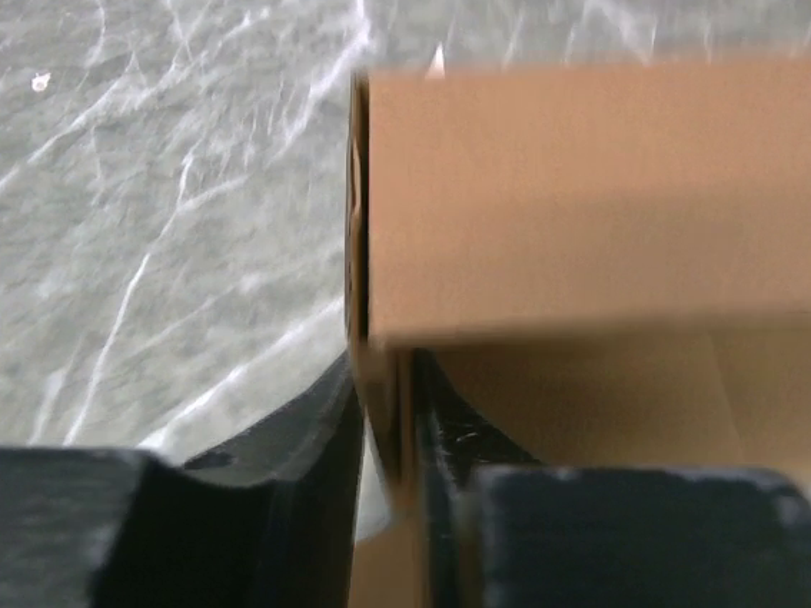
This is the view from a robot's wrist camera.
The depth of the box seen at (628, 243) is 3.2 inches.
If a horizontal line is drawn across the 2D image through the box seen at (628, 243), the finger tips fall below it.
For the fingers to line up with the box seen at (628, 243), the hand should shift 1.5 inches right.
